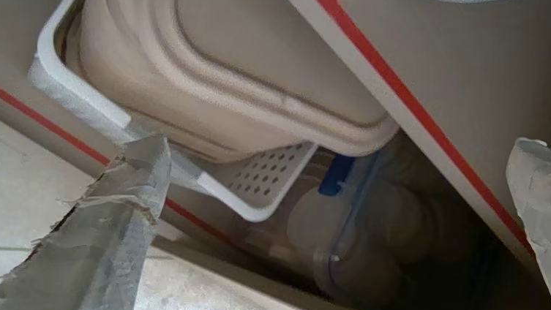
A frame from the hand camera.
Compute the depth of pixel [422, 273] in camera coordinates. (in centimeters) Round it.
=> 61 cm.
Need the farther of pixel [336, 178] and pixel [212, 12] from the camera.
=> Pixel [336, 178].
Could you estimate how far pixel [244, 105] is from the camera? (in centimeters) Round it.
=> 32 cm.
whether pixel [244, 242] is farther from the viewer than pixel [159, 5]
Write 1 for yes and 0 for no.
=> 1
Please estimate how far pixel [244, 242] lies from pixel [422, 273]. (in centimeters) Round it.
=> 24 cm.
